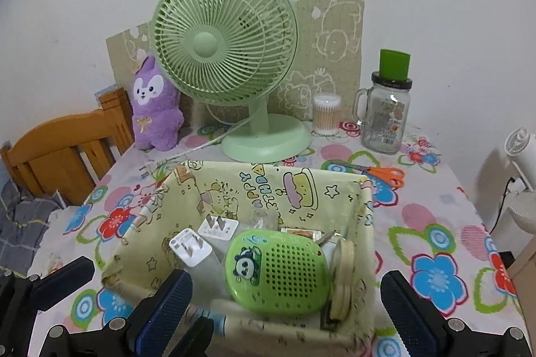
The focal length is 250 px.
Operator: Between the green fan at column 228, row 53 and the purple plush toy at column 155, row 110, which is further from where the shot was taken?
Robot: The purple plush toy
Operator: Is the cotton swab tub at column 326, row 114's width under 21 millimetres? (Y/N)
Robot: N
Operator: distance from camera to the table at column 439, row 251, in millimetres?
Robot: 261 millimetres
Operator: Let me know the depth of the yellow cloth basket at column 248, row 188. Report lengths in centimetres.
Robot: 24.7 centimetres
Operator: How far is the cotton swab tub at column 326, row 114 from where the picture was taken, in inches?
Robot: 17.4 inches
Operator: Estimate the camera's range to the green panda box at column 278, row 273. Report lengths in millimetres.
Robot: 193 millimetres
